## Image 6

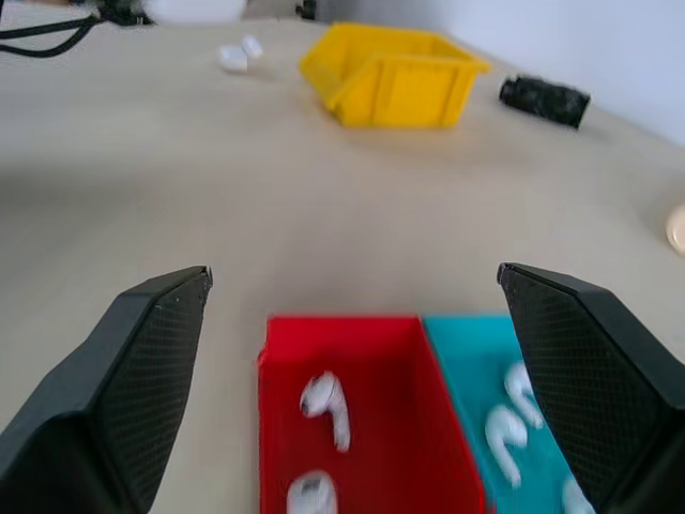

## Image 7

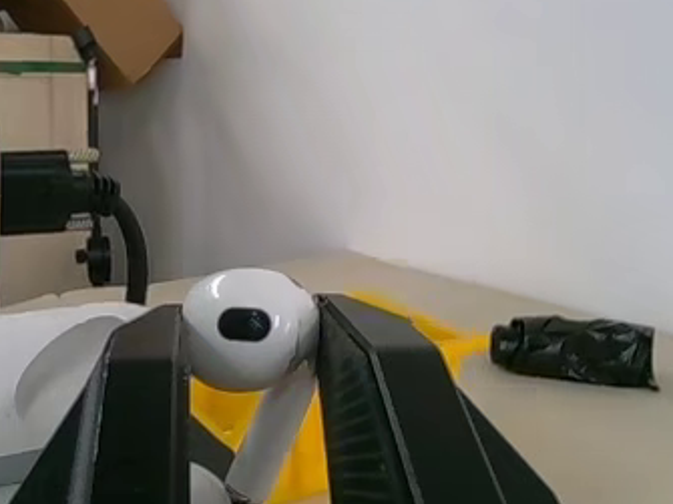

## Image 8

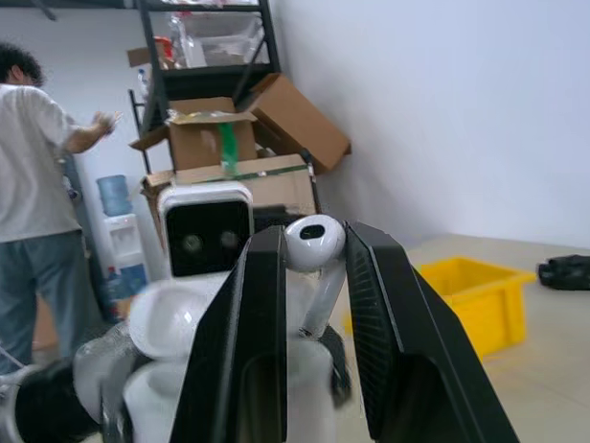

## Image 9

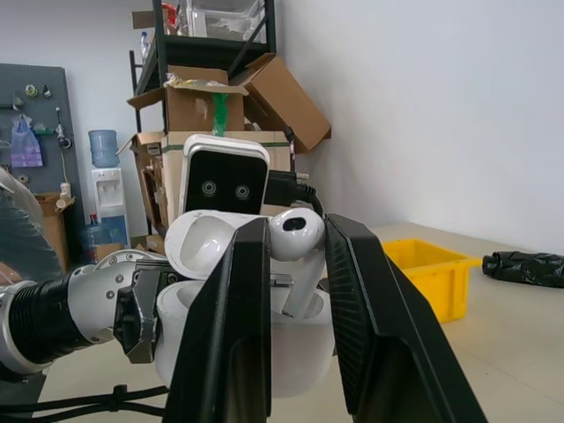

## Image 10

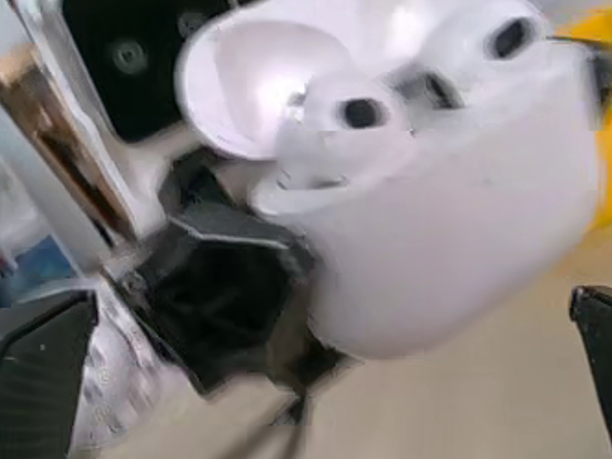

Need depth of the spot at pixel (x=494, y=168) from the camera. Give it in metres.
0.100 m

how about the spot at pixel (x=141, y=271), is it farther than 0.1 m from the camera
Yes

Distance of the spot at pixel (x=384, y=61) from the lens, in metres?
0.114 m

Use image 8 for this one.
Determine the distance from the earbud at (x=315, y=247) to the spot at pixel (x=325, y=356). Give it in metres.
0.029 m

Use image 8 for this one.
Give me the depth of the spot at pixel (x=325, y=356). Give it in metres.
0.101 m

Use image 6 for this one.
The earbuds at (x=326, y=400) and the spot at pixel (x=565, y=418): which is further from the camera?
The earbuds at (x=326, y=400)

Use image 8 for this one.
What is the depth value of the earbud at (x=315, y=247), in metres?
0.098 m

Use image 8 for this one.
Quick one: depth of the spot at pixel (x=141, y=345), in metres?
0.101 m

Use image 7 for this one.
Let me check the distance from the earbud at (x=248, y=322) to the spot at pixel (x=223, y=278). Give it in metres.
0.008 m

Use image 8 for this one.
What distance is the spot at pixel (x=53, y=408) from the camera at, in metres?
0.241 m

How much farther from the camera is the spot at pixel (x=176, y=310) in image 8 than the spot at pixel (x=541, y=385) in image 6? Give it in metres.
0.021 m

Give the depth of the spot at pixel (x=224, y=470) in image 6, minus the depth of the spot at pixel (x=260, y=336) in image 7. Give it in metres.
0.069 m

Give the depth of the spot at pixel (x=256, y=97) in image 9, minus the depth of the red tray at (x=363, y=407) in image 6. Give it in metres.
0.856 m

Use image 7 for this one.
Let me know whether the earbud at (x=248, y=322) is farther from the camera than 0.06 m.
Yes

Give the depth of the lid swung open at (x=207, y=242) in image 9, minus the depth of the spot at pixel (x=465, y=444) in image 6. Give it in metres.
-0.051 m

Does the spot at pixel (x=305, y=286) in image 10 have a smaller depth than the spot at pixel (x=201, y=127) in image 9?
Yes

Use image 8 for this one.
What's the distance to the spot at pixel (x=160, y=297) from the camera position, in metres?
0.107 m

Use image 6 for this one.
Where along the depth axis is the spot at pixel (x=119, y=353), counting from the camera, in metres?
0.062 m

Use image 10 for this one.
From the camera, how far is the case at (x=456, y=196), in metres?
0.099 m

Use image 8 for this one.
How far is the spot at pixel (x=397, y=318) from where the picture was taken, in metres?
0.064 m

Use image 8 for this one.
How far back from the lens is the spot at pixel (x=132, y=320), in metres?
0.104 m

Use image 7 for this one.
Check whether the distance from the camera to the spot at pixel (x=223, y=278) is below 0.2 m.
Yes

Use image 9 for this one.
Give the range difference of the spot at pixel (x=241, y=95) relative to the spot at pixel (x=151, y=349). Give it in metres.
0.943 m

